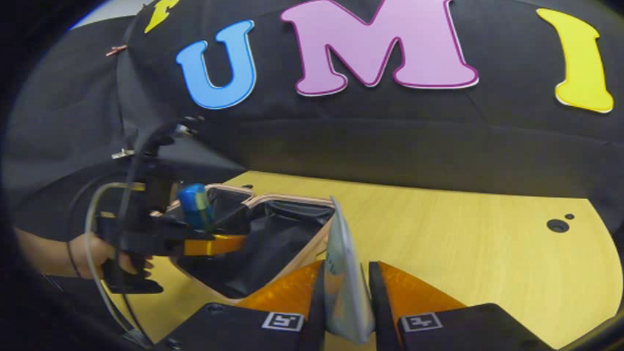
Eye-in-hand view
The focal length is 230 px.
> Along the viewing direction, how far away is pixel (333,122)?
Maybe 49.7 centimeters.
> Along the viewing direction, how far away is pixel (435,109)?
Maybe 35.7 centimeters.
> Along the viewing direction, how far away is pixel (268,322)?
Maybe 6.4 centimeters.
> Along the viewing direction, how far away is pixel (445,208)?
Maybe 41.6 centimeters.
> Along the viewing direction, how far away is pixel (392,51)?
Maybe 32.1 centimeters.
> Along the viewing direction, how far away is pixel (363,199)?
Maybe 53.1 centimeters.
